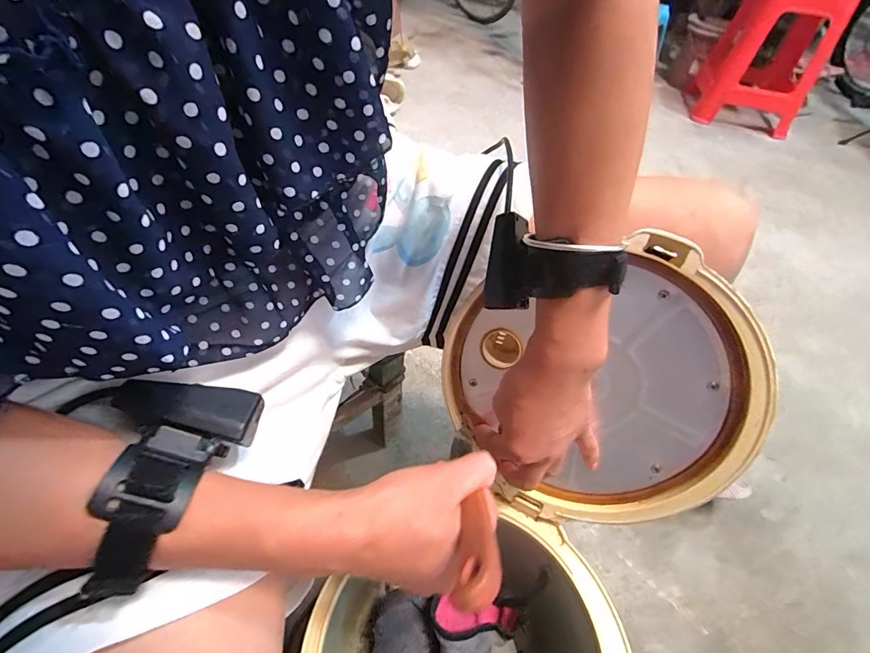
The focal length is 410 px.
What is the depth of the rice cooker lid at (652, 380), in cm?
37.1
